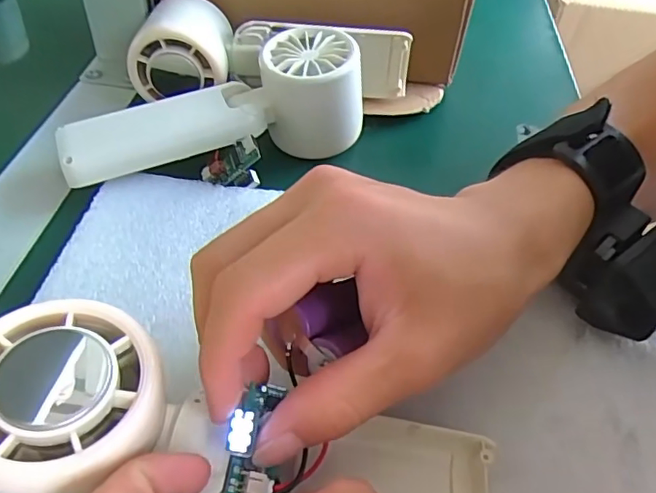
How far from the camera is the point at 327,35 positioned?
11.94 inches

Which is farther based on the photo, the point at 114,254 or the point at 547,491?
the point at 114,254

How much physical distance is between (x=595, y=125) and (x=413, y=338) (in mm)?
126

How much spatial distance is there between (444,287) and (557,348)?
0.327 feet

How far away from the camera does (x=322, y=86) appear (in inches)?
11.26

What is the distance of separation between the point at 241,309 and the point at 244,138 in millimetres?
159

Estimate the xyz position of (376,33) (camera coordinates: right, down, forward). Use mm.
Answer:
(29, -126, 326)

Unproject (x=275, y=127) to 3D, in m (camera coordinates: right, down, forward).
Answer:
(-0.030, -0.068, 0.312)

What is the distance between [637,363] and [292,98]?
0.20 metres

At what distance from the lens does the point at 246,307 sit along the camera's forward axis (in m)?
0.15

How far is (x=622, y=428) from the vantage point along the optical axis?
0.21m

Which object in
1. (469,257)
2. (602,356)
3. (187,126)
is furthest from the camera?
(187,126)

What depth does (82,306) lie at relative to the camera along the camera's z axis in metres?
0.17

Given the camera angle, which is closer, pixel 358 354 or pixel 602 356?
pixel 358 354

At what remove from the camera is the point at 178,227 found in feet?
0.88

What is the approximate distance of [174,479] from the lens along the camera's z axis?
5.82 inches

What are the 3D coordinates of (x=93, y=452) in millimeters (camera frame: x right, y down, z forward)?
(-61, 53, 142)

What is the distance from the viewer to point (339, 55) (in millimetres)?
294

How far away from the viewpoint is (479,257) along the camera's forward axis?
17.6cm

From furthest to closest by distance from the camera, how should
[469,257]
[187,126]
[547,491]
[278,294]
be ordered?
[187,126], [547,491], [469,257], [278,294]

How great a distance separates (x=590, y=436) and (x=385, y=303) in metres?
0.11

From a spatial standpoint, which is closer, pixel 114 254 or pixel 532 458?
pixel 532 458
